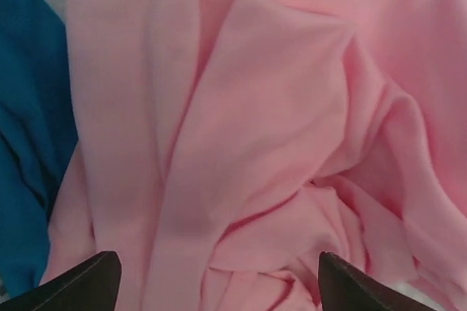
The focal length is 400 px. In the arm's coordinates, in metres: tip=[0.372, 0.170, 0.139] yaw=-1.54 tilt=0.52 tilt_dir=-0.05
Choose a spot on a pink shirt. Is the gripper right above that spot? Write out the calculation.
Pink shirt: pixel (218, 282)
Spot straight below the gripper: (217, 214)
Error right in the image: about 0.001 m
Error up in the image: about -0.041 m
Image right, in the arm's axes = (cos(yaw), sin(yaw)) = (cos(-1.54), sin(-1.54)) = (0.031, -1.000)
Image up, in the arm's axes = (-sin(yaw), cos(yaw)) = (1.000, 0.031)
Move = error right * image right + error up * image up = 0.001 * (0.031, -1.000) + (-0.041) * (1.000, 0.031) = (-0.041, -0.002) m
Goal = tip + move = (0.372, 0.170) + (-0.041, -0.002) = (0.331, 0.168) m
Length of the move = sqrt((-0.041)^2 + (-0.002)^2) = 0.041 m
Lined up (within 0.02 m)? 0.041 >= 0.02, so no
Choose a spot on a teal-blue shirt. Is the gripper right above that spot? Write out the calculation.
Teal-blue shirt: pixel (0, 99)
Spot straight below the gripper: (217, 214)
Error right in the image: about -0.087 m
Error up in the image: about 0.056 m
Image right, in the arm's axes = (cos(yaw), sin(yaw)) = (cos(-1.54), sin(-1.54)) = (0.031, -1.000)
Image up, in the arm's axes = (-sin(yaw), cos(yaw)) = (1.000, 0.031)
Move = error right * image right + error up * image up = -0.087 * (0.031, -1.000) + 0.056 * (1.000, 0.031) = (0.053, 0.089) m
Goal = tip + move = (0.372, 0.170) + (0.053, 0.089) = (0.425, 0.259) m
Length of the move = sqrt(0.053^2 + 0.089^2) = 0.104 m
Lined up (within 0.02 m)? 0.104 >= 0.02, so no
